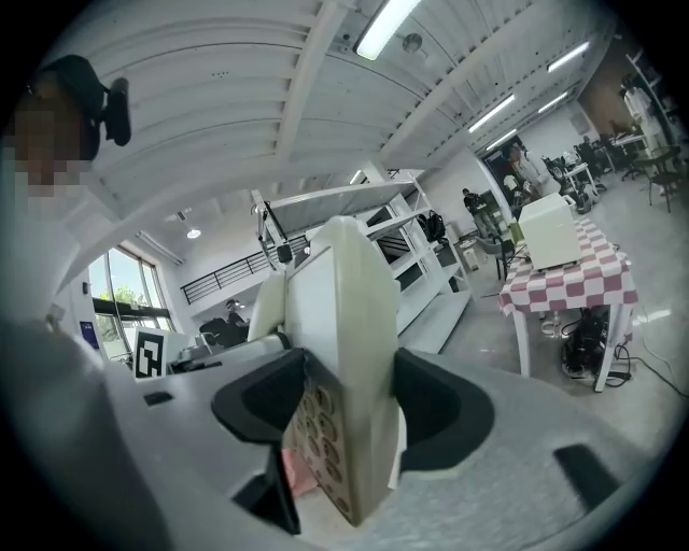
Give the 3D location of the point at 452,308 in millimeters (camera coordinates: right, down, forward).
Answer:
(1373, 483, 1822)

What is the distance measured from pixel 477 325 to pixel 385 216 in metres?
5.875

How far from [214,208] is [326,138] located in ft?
18.160

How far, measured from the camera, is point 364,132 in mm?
2069

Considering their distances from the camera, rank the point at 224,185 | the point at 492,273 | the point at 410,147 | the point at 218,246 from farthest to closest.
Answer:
the point at 218,246 → the point at 410,147 → the point at 492,273 → the point at 224,185

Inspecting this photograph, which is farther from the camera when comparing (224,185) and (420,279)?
(420,279)

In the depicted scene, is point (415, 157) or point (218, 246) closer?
point (415, 157)

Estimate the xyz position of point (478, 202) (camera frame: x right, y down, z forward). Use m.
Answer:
(3.936, -2.001, 3.779)

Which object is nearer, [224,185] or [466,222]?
[224,185]

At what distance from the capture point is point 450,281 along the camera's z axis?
2526 mm

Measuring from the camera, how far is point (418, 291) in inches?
72.33

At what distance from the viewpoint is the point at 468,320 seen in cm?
167.2

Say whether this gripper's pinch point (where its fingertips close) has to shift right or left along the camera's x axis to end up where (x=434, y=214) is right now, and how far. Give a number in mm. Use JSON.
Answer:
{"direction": "right", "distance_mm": 1174}

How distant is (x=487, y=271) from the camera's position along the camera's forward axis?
8.048ft

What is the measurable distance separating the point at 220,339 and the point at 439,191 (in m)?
6.744

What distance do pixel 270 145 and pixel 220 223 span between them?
20.970 ft

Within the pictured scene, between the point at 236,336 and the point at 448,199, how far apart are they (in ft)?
21.465

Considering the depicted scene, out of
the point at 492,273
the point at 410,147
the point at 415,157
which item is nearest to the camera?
the point at 492,273

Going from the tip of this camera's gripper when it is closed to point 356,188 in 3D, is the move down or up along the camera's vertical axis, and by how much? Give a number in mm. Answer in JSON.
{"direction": "up", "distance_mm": 817}

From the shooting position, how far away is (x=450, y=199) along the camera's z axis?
4.673 meters

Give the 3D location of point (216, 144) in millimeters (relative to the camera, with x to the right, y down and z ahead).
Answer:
(-1295, -1274, 1126)

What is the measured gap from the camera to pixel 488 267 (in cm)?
257.3

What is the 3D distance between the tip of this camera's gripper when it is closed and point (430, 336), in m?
1.874

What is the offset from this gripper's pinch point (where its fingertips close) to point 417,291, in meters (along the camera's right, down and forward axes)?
(0.880, 0.196, 1.754)

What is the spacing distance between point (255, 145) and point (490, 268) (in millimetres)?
4157

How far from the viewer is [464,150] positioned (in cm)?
360.5

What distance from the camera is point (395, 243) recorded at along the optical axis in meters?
6.061
